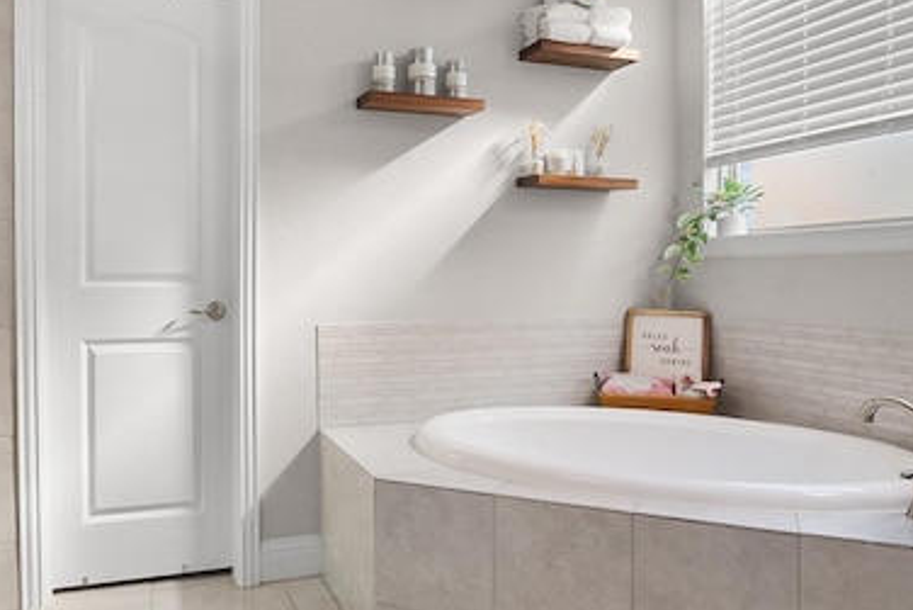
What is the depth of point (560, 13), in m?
2.54
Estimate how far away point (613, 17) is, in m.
2.57
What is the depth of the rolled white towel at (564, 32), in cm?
252.0
